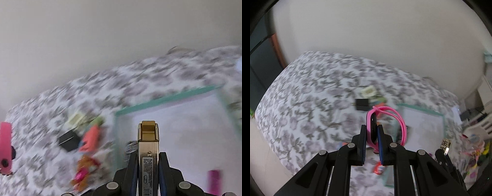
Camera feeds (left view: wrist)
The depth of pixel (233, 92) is 28.6 cm.
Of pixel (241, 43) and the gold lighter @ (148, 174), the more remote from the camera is pixel (241, 43).
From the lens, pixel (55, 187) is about 28.5 cm away.
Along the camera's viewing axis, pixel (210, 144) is 22.7 cm out.
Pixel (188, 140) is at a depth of 25.1 cm.
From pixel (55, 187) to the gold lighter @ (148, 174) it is 29.9 cm.
